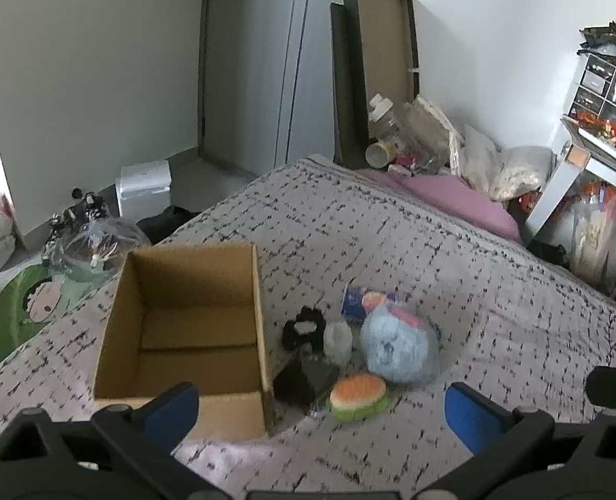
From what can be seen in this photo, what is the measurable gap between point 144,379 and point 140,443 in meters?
0.365

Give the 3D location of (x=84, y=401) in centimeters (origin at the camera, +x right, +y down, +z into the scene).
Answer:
(-25.2, 16.1, 36.2)

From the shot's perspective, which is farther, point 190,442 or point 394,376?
point 394,376

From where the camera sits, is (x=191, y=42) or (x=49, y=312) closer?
(x=49, y=312)

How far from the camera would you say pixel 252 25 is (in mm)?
1321

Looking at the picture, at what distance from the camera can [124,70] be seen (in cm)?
124.9

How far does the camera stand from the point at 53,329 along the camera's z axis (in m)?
0.419

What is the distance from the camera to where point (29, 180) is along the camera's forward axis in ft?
3.626

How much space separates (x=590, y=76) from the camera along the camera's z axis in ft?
2.238

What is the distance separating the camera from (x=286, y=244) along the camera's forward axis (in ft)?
1.982

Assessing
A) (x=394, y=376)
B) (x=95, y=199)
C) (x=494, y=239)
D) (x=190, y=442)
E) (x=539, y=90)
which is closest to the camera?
(x=190, y=442)

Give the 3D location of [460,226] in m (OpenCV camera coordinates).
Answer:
(0.278, -0.047, 0.682)

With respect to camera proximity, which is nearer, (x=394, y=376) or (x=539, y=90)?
(x=394, y=376)

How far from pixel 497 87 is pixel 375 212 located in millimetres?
647

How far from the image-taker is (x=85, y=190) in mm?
1341

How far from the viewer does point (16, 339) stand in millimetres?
890

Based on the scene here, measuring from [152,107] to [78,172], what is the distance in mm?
396

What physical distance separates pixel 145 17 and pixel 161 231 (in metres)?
0.823

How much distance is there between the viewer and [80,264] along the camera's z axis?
108.4cm

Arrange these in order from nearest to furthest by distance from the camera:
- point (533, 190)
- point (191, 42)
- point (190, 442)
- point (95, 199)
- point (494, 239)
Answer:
point (190, 442) < point (494, 239) < point (533, 190) < point (95, 199) < point (191, 42)

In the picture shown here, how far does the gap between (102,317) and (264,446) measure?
0.270 meters

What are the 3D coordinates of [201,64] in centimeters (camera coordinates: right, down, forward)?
(-46.4, -82.0, 154.2)

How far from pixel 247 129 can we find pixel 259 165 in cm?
16.6
